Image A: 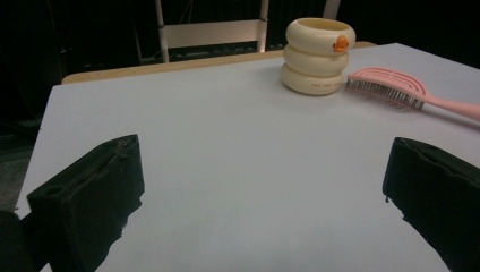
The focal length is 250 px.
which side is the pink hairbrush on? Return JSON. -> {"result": "right"}
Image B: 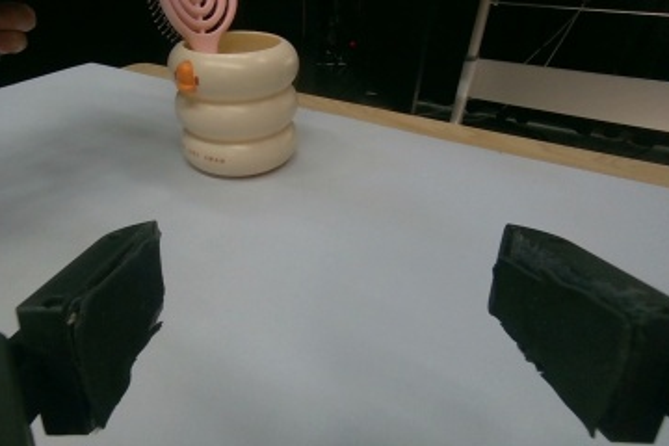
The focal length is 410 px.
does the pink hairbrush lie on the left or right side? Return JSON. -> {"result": "left"}
